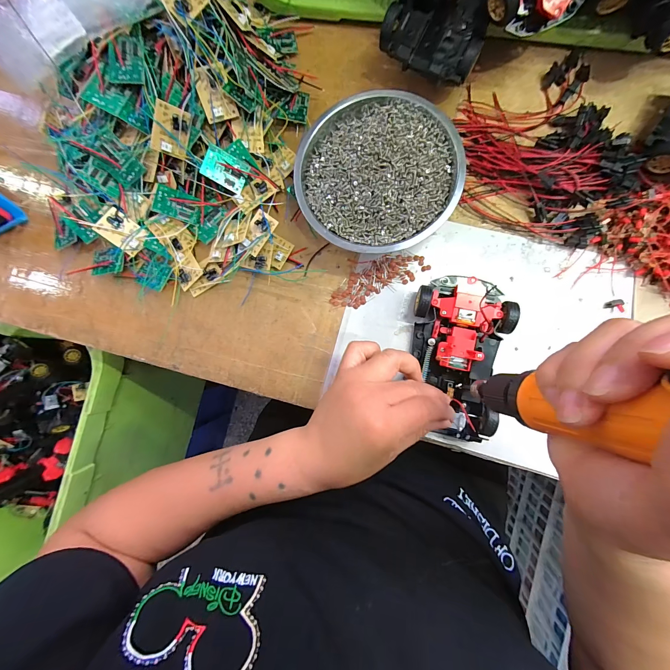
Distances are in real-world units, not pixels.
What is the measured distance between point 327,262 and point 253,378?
0.467 ft

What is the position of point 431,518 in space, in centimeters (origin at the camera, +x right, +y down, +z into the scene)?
(9.1, 17.4, 28.5)

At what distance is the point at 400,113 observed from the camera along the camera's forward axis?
26.3 cm

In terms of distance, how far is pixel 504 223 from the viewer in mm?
294

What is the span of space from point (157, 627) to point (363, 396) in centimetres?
16.6

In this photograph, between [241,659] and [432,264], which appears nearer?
[241,659]

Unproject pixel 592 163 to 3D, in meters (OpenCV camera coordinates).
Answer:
(0.227, -0.151, 0.265)

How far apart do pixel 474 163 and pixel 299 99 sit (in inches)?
7.54

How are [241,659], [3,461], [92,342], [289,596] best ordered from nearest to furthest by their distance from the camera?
[241,659] < [289,596] < [92,342] < [3,461]

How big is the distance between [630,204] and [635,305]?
0.298ft

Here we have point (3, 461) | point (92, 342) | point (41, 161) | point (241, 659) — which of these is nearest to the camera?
point (241, 659)

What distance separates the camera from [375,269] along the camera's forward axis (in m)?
0.300

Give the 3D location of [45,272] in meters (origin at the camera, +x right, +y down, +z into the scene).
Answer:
(-0.329, -0.071, 0.342)

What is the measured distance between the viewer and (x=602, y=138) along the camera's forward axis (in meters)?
0.267

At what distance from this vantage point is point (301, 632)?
0.160m

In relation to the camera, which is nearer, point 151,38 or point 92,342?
point 151,38

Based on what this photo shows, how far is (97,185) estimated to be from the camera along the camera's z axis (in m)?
0.287

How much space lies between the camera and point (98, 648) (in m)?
0.150

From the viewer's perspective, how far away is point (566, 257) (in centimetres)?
28.4

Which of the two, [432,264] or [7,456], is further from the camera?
[7,456]

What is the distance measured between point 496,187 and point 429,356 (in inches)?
7.05

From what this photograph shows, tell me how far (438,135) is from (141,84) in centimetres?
26.9

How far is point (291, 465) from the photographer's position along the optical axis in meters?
0.232
